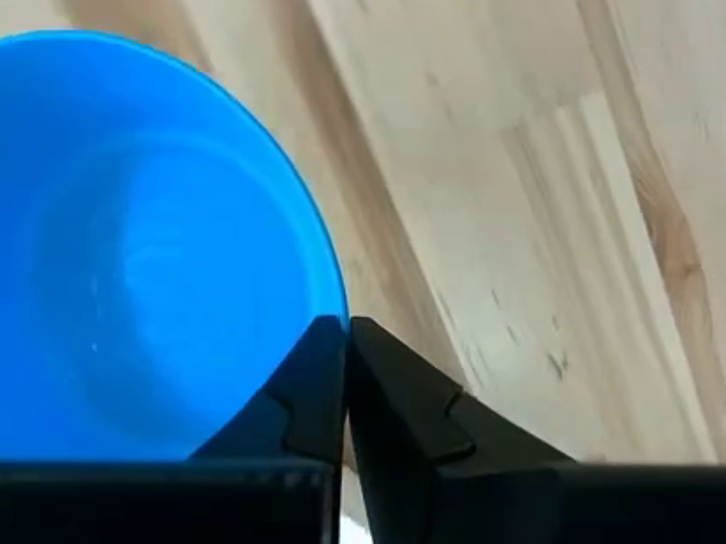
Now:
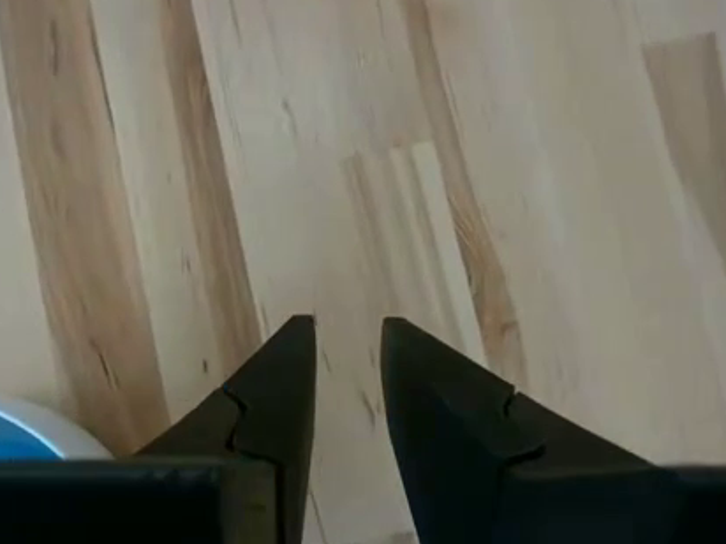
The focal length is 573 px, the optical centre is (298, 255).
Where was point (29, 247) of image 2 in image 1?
hidden
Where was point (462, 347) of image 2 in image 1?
[645, 297]
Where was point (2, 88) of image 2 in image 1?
hidden
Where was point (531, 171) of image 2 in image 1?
[716, 103]
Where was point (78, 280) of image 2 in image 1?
hidden
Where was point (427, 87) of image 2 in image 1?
[592, 25]
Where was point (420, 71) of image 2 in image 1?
[582, 7]
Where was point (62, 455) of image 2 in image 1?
hidden
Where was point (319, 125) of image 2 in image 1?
[473, 95]
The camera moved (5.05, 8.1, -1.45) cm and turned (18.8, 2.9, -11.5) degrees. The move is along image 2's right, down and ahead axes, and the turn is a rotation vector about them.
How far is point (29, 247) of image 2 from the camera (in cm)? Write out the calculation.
Same point in image 1: hidden, so can't triangulate
Depth ≈ 24.4 cm
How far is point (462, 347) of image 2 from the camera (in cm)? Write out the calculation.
Same point in image 1: (645, 297)
Lens distortion: small
Corrected for the turn = (645, 297) rotated by (-18.8, -2.9, 11.5) degrees = (604, 566)
Parallax in y = 566 - 347 = 219 px
Pixels from centre = 566 - 255 = 311 px
Depth = (focal length × move down - pixels from centre × move ahead) / parallax = (573 × 8.1 - 311 × (-1.45)) / 219 = (4641.3 - (-450.95)) / 219 = 5092.25 / 219 = 23.3 cm
